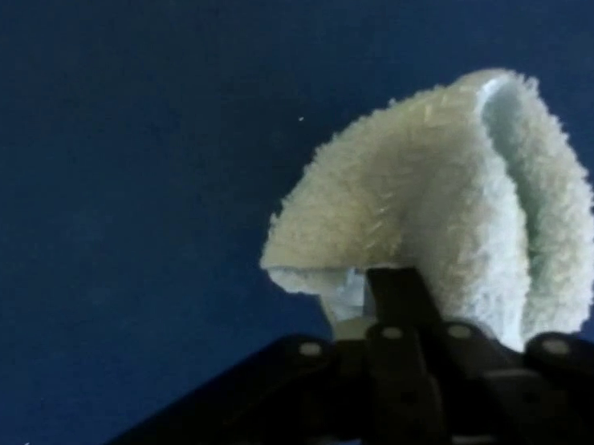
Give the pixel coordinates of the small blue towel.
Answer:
(454, 182)

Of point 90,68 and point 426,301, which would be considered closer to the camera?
point 426,301

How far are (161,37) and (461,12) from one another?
5.25 inches

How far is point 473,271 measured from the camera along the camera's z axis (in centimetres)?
15.8

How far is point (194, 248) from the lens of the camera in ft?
0.94

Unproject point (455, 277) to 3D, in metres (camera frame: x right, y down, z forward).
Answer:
(0.043, 0.015, 0.159)

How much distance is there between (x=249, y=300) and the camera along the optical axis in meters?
0.29

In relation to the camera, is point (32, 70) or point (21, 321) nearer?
point (32, 70)

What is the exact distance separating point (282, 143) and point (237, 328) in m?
0.10

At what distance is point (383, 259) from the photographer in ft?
0.59

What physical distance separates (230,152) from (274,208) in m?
0.03

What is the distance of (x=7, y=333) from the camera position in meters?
0.30

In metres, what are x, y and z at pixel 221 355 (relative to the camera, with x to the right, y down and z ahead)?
(-0.039, 0.069, 0.301)

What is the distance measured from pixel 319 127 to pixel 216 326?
112 millimetres

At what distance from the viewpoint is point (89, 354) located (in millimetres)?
301

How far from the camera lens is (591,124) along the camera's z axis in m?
0.27

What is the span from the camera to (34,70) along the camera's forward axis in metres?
0.27

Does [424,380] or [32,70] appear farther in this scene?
[32,70]
